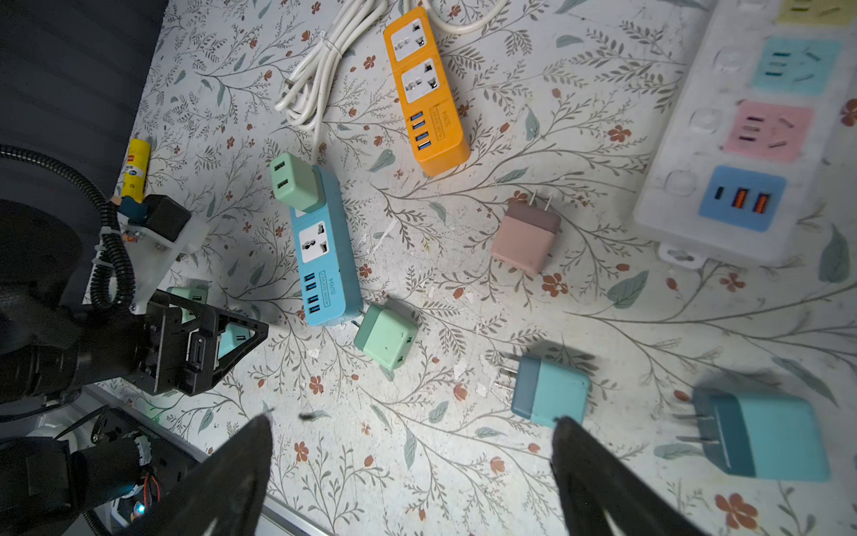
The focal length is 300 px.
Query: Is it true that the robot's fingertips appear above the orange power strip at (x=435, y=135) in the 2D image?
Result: No.
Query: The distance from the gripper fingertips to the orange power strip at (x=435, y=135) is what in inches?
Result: 9.5 in in a straight line.
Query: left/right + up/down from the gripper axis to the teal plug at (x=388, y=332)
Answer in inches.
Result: To line the gripper up with the teal plug at (x=388, y=332) in its own frame, it should move 0.8 in to the left and 3.3 in down.
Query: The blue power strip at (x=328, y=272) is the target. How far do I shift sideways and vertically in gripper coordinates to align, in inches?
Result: It's 3.2 in to the left and 2.2 in down in the gripper's frame.
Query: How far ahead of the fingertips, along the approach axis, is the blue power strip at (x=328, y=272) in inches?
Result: 7.9 in from the fingertips.
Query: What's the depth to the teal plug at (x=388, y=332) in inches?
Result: 10.5 in, roughly.
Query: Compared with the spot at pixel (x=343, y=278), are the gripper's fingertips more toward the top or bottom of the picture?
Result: The gripper's fingertips are closer to the bottom edge than the spot at pixel (x=343, y=278).
